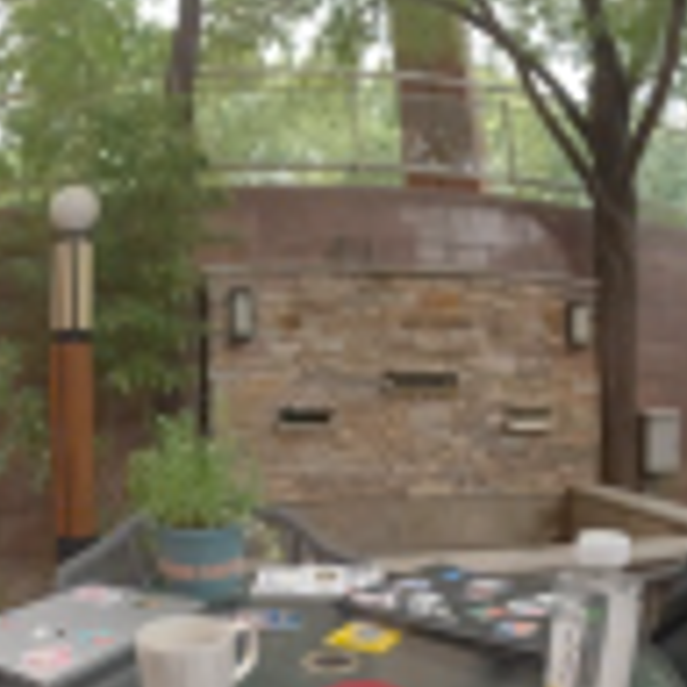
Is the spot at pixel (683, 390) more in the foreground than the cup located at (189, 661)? no
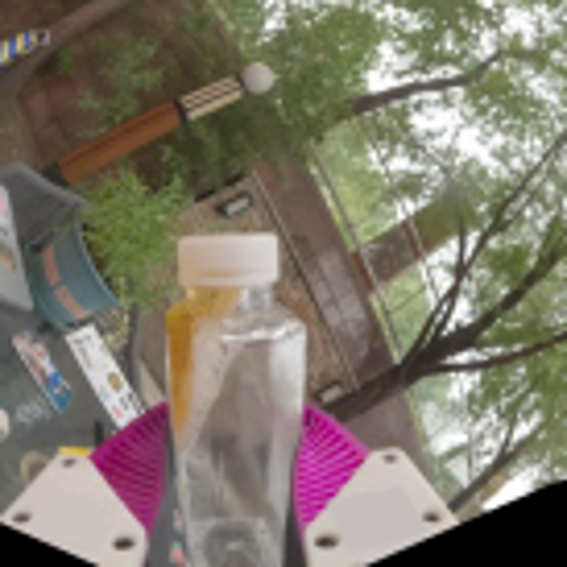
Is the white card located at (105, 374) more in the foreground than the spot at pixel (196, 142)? yes
